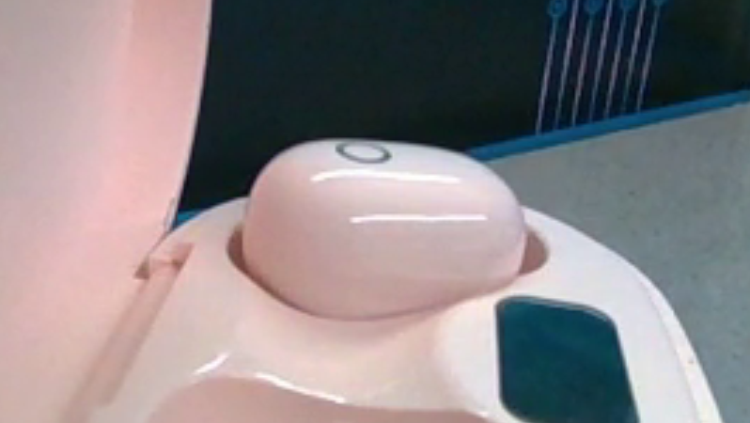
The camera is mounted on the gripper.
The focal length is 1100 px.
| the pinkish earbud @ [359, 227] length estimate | 21 mm |
